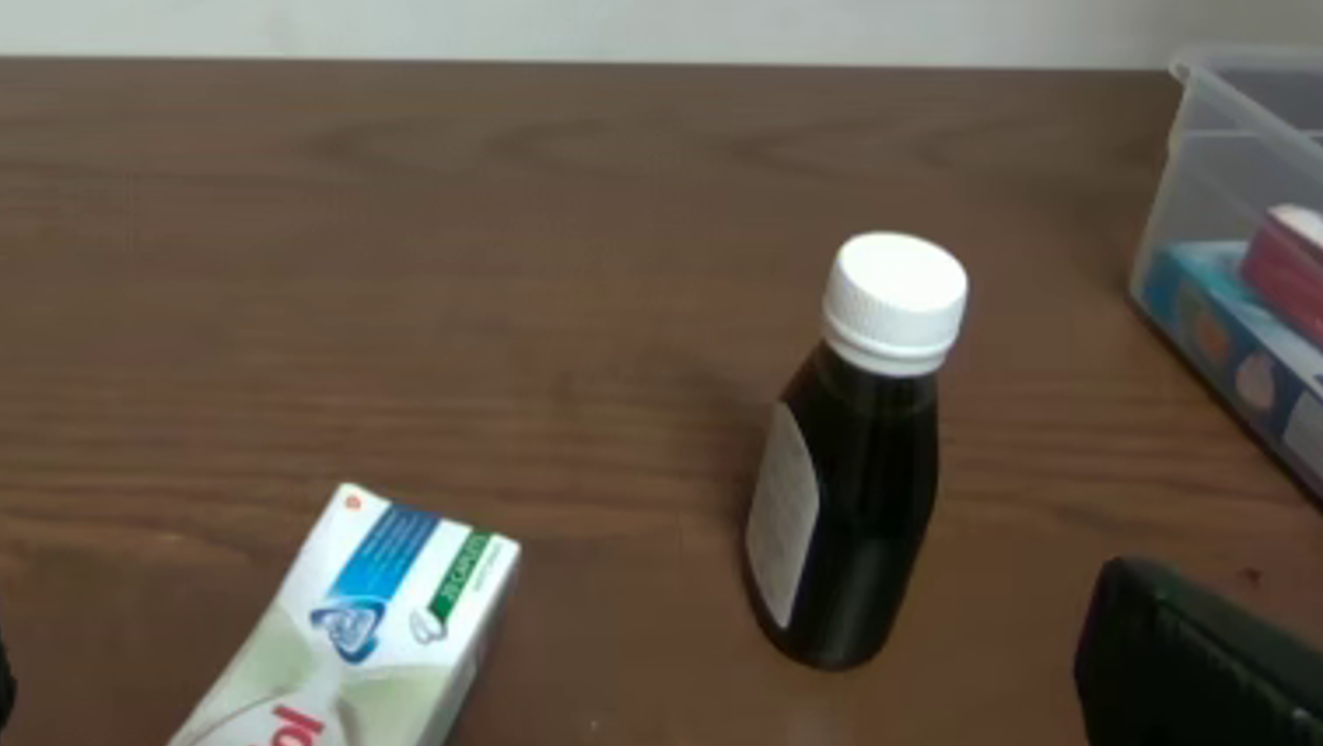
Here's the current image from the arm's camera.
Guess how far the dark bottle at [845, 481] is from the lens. Roughly 0.268 m.
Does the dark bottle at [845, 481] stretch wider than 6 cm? No.
